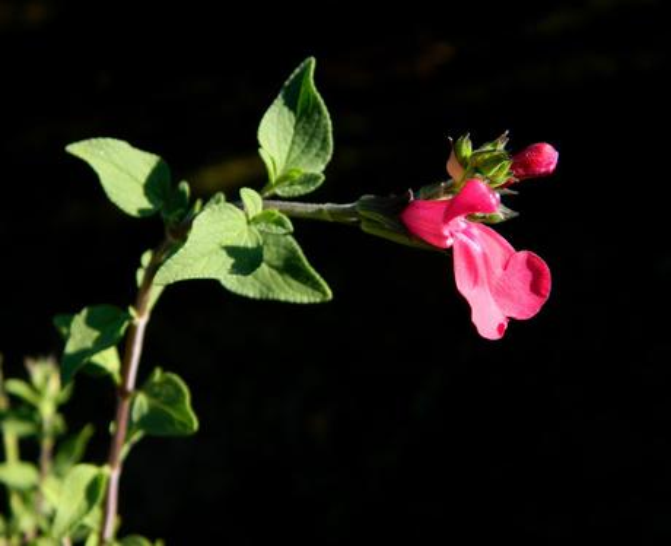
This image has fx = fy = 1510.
Operator: Jaw opening for the small leaf near [296, 136]?
Robot: Close to 1.3 cm.
Operator: How long is it, the small leaf near [296, 136]?
Robot: Roughly 2.4 cm.
Operator: What's the biggest dimension of the pink petal lobe near [479, 282]?
Robot: 1.8 cm end to end.
Operator: What distance is the pink flower near [482, 259] from the camera at?
Robot: The pink flower near [482, 259] sits about 23.9 cm away.
Operator: Please report the distance between the lens and the pink flower bud near [534, 161].
Robot: The depth is 24.2 cm.
